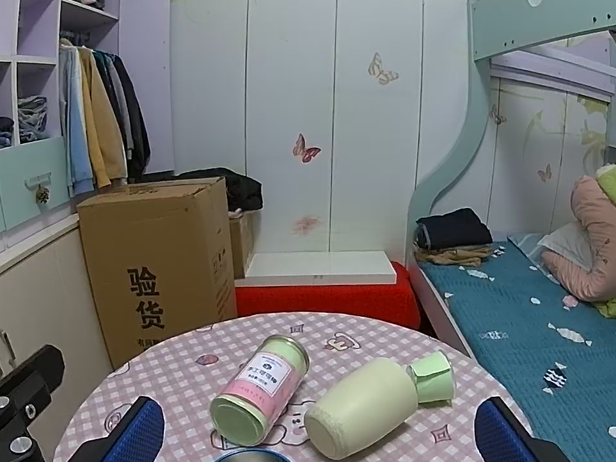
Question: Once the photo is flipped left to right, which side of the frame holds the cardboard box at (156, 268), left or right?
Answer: Right

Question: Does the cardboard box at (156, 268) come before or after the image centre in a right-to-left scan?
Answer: After

